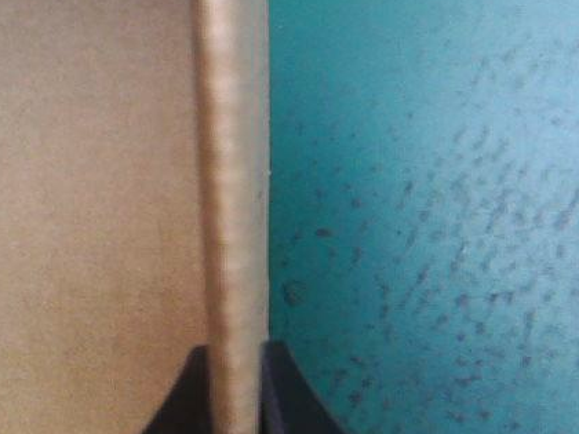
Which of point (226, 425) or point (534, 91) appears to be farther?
point (534, 91)

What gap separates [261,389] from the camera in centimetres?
10.0

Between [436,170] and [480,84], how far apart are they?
1.31 inches

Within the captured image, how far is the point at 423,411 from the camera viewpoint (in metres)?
0.231

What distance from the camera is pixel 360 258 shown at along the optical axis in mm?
245

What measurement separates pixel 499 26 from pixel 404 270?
92mm

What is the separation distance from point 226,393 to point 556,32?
0.195 metres

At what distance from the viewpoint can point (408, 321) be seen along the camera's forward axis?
237 mm

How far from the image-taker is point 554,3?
0.244 metres

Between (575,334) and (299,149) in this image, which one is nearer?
(575,334)

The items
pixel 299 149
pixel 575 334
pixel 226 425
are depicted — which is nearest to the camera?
pixel 226 425

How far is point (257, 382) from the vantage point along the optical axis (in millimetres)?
102

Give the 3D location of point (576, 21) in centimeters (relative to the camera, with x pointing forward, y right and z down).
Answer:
(24.1, 9.6, -6.6)

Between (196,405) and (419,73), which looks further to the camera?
(419,73)

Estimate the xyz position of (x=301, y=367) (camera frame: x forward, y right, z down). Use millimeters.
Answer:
(243, 4, 53)

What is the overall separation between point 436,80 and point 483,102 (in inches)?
0.71

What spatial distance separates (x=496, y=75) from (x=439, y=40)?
0.024 meters

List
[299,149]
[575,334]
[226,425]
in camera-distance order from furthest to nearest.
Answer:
[299,149], [575,334], [226,425]

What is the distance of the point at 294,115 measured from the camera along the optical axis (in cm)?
26.1

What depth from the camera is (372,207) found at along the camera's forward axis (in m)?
0.247

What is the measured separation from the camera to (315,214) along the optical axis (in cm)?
25.2

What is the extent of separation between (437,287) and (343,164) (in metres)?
0.055

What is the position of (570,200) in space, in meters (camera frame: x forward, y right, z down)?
(0.231, 0.090, -0.005)
